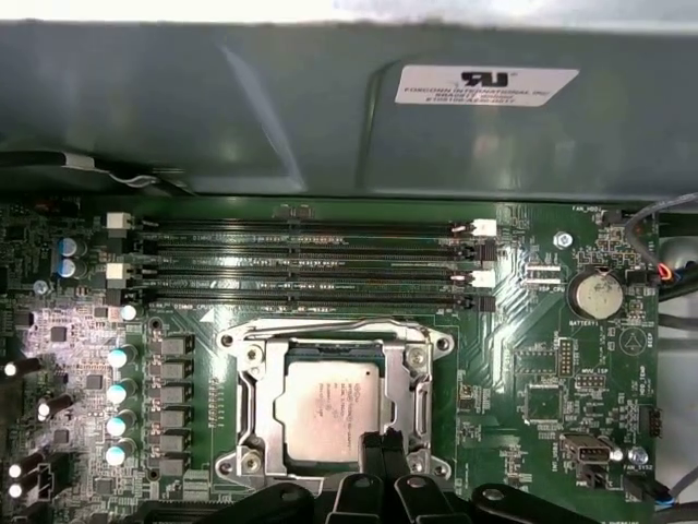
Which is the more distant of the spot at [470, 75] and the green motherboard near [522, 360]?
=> The green motherboard near [522, 360].
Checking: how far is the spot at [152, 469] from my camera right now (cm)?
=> 18.8 cm.
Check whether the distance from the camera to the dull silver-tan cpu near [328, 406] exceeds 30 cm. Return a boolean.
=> False
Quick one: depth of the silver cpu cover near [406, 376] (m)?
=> 0.181 m.
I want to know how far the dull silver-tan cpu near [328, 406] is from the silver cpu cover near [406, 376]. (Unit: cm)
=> 3.5 cm.
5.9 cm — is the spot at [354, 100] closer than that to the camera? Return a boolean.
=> False
